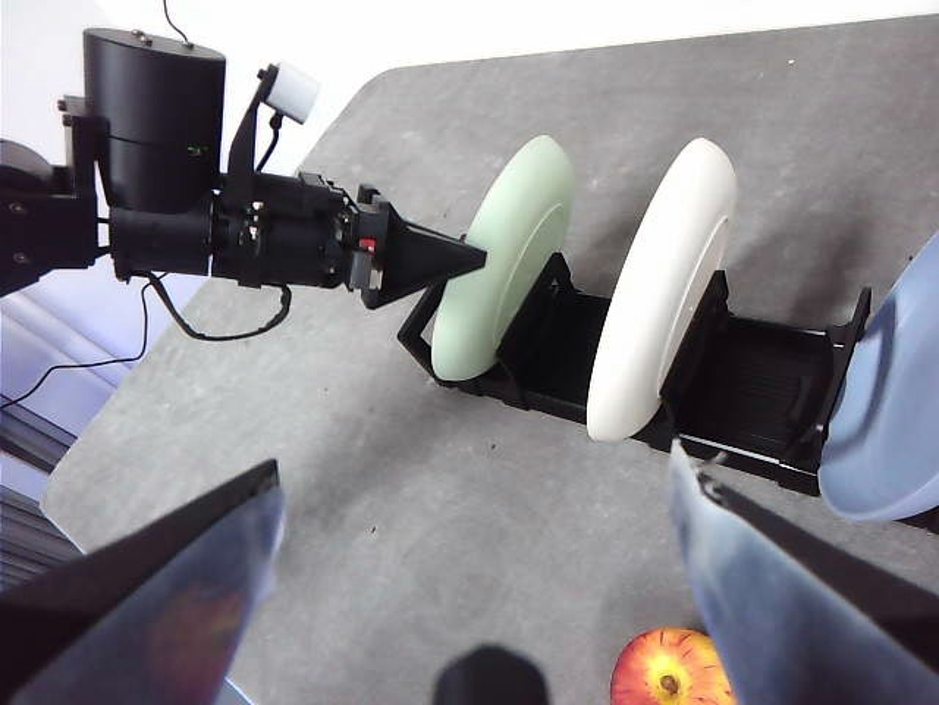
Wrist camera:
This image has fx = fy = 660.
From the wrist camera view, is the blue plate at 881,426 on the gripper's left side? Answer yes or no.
No
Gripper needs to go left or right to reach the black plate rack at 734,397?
Right
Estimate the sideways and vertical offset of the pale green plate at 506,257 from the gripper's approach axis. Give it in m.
Right: 0.018 meters, down: 0.028 meters
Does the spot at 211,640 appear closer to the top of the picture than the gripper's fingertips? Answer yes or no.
No
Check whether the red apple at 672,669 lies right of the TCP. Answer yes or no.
Yes
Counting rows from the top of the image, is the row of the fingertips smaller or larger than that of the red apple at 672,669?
Smaller
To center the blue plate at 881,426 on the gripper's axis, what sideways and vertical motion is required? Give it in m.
Right: 0.243 meters, down: 0.117 meters
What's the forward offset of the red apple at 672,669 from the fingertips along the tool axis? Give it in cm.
15.0 centimeters
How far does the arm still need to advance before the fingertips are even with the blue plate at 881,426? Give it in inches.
9.6 inches
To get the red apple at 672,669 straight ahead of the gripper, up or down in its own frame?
Down
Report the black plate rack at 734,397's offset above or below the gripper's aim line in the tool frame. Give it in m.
Down: 0.130 meters
